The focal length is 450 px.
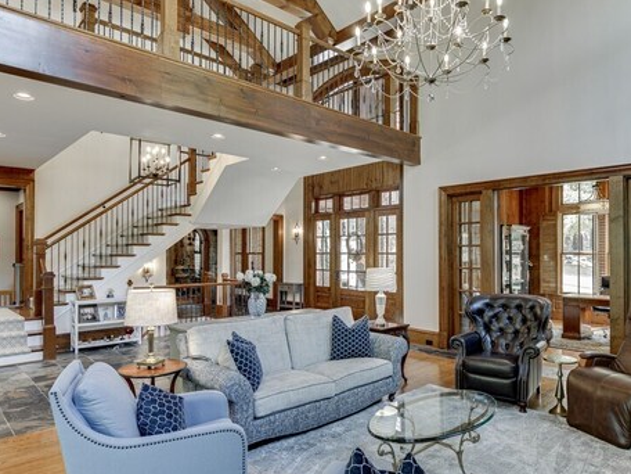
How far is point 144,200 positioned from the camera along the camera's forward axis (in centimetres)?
890

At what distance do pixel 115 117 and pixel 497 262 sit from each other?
4.88 metres

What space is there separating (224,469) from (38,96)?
3715 millimetres

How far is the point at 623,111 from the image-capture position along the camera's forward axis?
4802 mm

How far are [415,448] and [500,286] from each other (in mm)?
3537

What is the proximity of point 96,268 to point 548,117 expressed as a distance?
24.2 ft

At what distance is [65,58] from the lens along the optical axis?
369 cm

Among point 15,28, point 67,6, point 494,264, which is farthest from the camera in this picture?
point 67,6

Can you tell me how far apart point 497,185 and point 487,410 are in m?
3.86

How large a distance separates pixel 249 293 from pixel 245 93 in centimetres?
205

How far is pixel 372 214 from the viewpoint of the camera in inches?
337

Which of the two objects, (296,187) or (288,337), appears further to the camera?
(296,187)

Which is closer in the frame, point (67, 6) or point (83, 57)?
point (83, 57)

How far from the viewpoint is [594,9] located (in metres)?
5.05

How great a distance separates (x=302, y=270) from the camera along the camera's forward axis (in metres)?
10.2

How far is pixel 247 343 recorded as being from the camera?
340cm

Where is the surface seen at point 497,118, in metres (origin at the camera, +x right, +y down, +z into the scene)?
(2.44, -1.58, 5.89)

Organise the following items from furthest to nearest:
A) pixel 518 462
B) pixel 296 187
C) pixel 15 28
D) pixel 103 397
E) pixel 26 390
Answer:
1. pixel 296 187
2. pixel 26 390
3. pixel 15 28
4. pixel 518 462
5. pixel 103 397

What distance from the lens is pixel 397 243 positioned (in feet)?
25.0

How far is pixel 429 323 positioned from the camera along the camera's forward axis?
21.7 feet

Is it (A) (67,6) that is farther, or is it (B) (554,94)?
(A) (67,6)

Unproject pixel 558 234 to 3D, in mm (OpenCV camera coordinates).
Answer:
(4850, -40, 8639)

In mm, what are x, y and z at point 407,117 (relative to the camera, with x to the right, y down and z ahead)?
(1434, -1844, 6919)
